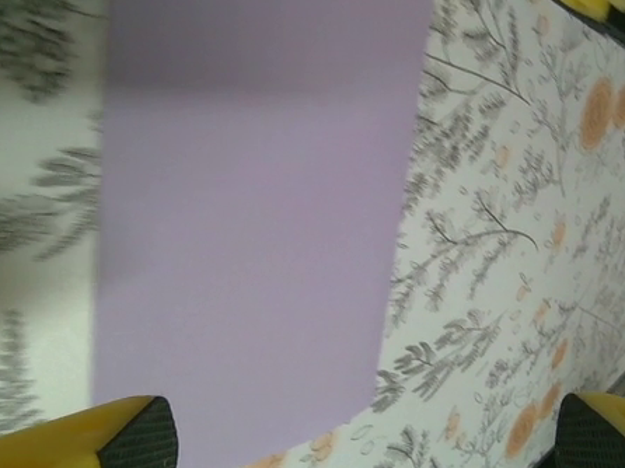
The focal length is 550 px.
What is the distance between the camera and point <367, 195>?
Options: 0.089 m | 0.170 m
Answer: 0.170 m
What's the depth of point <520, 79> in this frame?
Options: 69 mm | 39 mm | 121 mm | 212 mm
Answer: 212 mm
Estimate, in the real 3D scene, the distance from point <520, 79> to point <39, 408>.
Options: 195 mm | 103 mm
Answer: 195 mm
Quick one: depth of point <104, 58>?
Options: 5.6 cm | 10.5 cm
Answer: 10.5 cm
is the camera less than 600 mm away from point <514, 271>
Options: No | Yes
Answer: Yes
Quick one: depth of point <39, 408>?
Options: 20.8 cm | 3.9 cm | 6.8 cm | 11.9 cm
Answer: 11.9 cm
